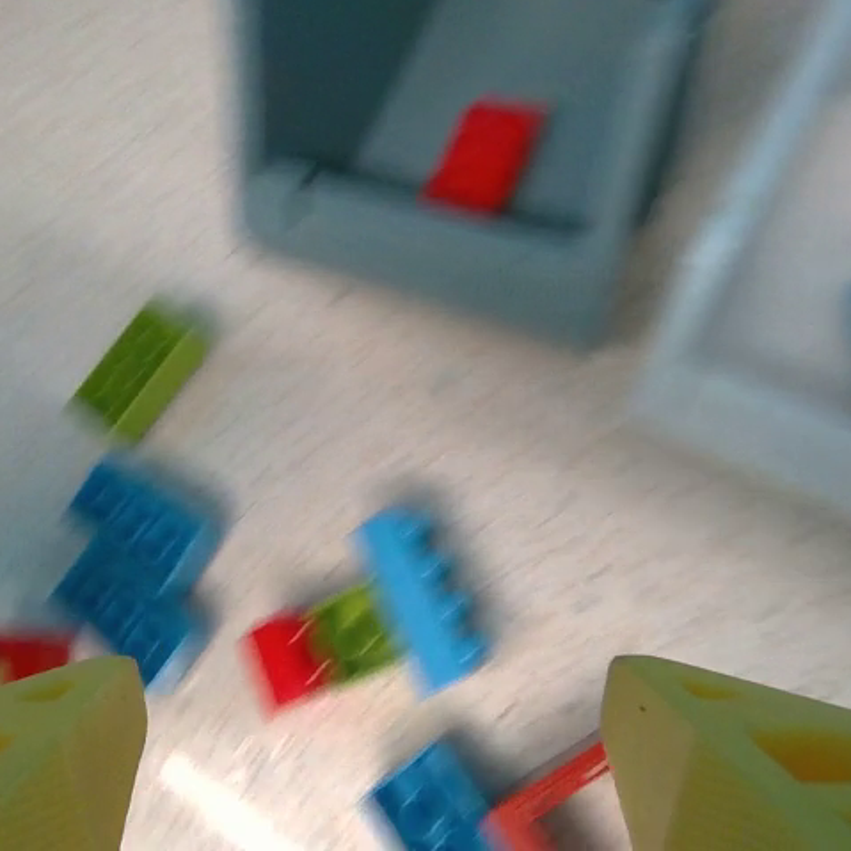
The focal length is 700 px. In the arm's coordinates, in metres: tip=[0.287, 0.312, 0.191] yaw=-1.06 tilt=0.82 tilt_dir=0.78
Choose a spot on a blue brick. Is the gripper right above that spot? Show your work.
Blue brick: pixel (427, 615)
Going straight down, the gripper lands at: (503, 674)
Error right in the picture ≈ -0.021 m
Error up in the picture ≈ 0.020 m
Picture right, in the arm's axes = (cos(yaw), sin(yaw)) = (cos(-1.06), sin(-1.06)) = (0.489, -0.872)
Picture up, in the arm's axes = (-sin(yaw), cos(yaw)) = (0.872, 0.489)
Move = error right × picture right + error up × picture up = -0.021 × (0.489, -0.872) + 0.020 × (0.872, 0.489) = (0.007, 0.028) m
New position = tip + move = (0.287, 0.312) + (0.007, 0.028) = (0.294, 0.340) m
Length of the move = √(0.007² + 0.028²) = 0.029 m
Lined up (within 0.02 m)? 0.029 ≥ 0.02, so no
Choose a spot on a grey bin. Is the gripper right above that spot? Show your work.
Grey bin: pixel (356, 86)
Going straight down, the gripper lands at: (503, 674)
Error right in the picture ≈ -0.042 m
Error up in the picture ≈ 0.250 m
Picture right, in the arm's axes = (cos(yaw), sin(yaw)) = (cos(-1.06), sin(-1.06)) = (0.489, -0.872)
Picture up, in the arm's axes = (-sin(yaw), cos(yaw)) = (0.872, 0.489)
Move = error right × picture right + error up × picture up = -0.042 × (0.489, -0.872) + 0.250 × (0.872, 0.489) = (0.197, 0.159) m
New position = tip + move = (0.287, 0.312) + (0.197, 0.159) = (0.484, 0.471) m
Length of the move = √(0.197² + 0.159²) = 0.253 m
Lined up (within 0.02 m)? 0.253 ≥ 0.02, so no
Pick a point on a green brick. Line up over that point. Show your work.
Green brick: pixel (159, 352)
Going straight down, the gripper lands at: (503, 674)
Error right in the picture ≈ -0.142 m
Error up in the picture ≈ 0.139 m
Picture right, in the arm's axes = (cos(yaw), sin(yaw)) = (cos(-1.06), sin(-1.06)) = (0.489, -0.872)
Picture up, in the arm's axes = (-sin(yaw), cos(yaw)) = (0.872, 0.489)
Move = error right × picture right + error up × picture up = -0.142 × (0.489, -0.872) + 0.139 × (0.872, 0.489) = (0.052, 0.192) m
New position = tip + move = (0.287, 0.312) + (0.052, 0.192) = (0.339, 0.504) m
Length of the move = √(0.052² + 0.192²) = 0.199 m
Already lined up (within 0.02 m)? 0.199 ≥ 0.02, so no
